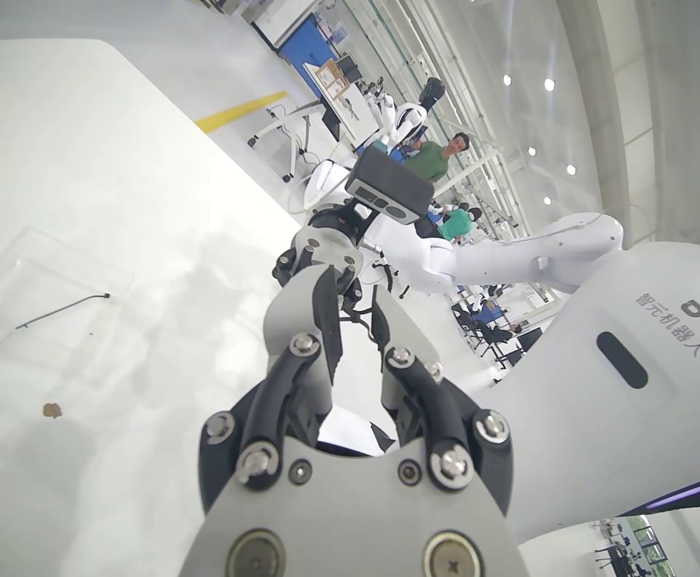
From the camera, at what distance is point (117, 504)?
19.2 cm

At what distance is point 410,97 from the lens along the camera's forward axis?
4.91 meters

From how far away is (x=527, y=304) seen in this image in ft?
15.95

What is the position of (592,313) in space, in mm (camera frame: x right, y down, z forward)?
(287, 31, 304)

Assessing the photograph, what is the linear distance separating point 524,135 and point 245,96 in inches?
190.33

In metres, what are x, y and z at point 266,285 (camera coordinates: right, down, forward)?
(-0.165, -0.006, 0.477)

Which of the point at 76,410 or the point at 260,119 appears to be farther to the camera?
the point at 260,119

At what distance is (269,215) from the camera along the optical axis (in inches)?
24.07

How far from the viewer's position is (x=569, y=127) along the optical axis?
405.5cm

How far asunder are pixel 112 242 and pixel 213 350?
0.569 ft

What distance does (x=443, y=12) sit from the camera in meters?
3.83

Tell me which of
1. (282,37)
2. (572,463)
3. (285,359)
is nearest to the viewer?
(285,359)

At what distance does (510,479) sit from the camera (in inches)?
2.46

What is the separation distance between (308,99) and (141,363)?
5451 millimetres

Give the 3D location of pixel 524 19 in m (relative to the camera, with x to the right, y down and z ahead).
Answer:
(2.379, -3.824, 3.300)

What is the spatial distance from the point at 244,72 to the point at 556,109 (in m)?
4.71

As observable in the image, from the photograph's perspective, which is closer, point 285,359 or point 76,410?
point 285,359

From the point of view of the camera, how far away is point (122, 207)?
0.32 metres

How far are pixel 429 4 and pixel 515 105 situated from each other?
2.17m

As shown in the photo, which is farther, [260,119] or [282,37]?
[282,37]

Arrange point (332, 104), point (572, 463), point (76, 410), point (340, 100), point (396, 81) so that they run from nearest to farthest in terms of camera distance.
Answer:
point (76, 410), point (572, 463), point (332, 104), point (340, 100), point (396, 81)

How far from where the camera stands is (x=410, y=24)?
4135mm

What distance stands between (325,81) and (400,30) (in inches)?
151.10
